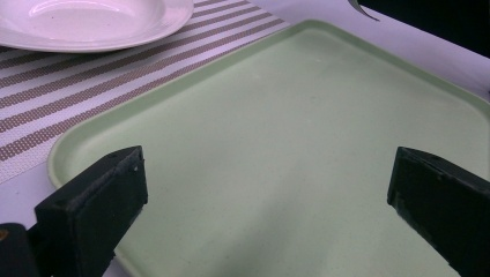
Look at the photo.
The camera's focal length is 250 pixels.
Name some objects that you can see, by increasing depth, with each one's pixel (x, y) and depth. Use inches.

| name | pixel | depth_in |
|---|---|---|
| striped placemat | [43, 96] | 7.4 |
| light green tray | [274, 156] | 7.6 |
| white plate | [50, 25] | 9.3 |

